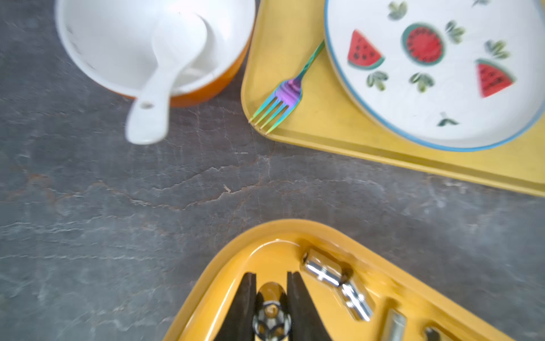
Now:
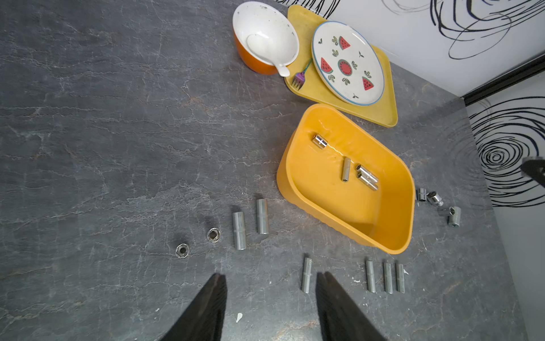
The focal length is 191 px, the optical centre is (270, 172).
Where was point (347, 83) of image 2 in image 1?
[427, 85]
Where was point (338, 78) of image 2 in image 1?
[398, 76]
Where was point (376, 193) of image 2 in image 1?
out of view
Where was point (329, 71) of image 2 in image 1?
[374, 62]
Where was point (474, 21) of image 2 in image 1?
out of view
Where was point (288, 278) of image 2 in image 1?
out of view
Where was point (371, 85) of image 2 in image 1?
[507, 80]
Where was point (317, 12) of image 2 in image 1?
out of view
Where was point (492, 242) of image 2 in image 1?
out of view
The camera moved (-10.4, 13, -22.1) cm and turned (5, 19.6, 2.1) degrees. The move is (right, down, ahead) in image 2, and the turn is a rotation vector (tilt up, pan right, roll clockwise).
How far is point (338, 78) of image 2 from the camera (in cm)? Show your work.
Same point in image 1: (398, 76)
Lens distortion: small, but non-square pixels can throw off triangulation
Estimated depth ≈ 42.4 cm
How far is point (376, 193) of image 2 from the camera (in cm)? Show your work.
Same point in image 1: out of view, so can't triangulate
Estimated depth ≈ 39.1 cm
